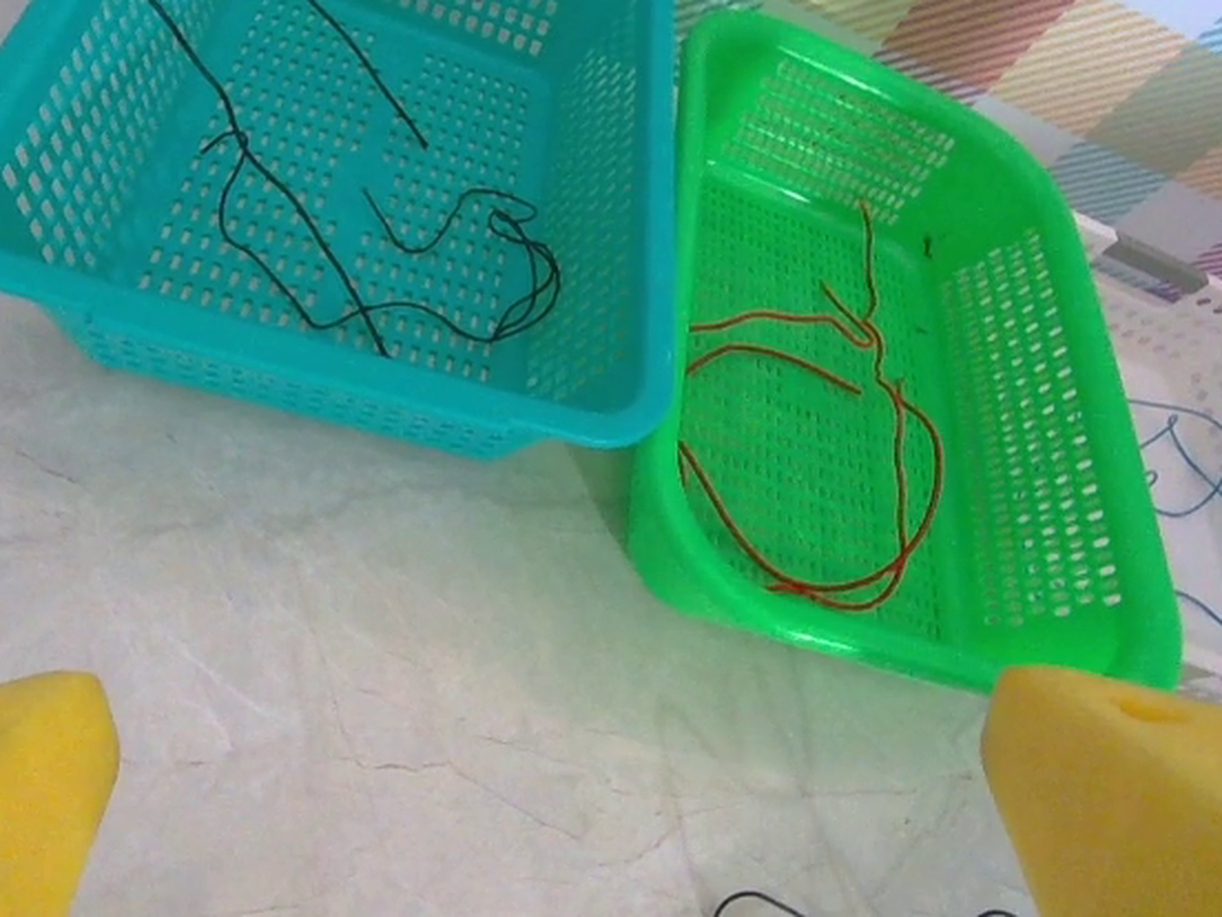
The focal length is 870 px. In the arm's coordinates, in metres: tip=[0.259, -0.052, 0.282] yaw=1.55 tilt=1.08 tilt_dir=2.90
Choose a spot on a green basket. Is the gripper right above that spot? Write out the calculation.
Green basket: at (1037, 568)
Where the gripper would land: (256, 886)
Gap right in the image ≈ 0.354 m
Gap up in the image ≈ 0.144 m
Image right, in the arm's axes = (cos(yaw), sin(yaw)) = (cos(1.55), sin(1.55)) = (0.021, 1.000)
Image up, in the arm's axes = (-sin(yaw), cos(yaw)) = (-1.000, 0.021)
Move = gap right × image right + gap up × image up = 0.354 × (0.021, 1.000) + 0.144 × (-1.000, 0.021) = (-0.137, 0.357) m
Target = tip + move = (0.259, -0.052) + (-0.137, 0.357) = (0.122, 0.305) m
Length of the move = √((-0.137)² + 0.357²) = 0.382 m
Lined up (within 0.02 m)? 0.382 ≥ 0.02, so no
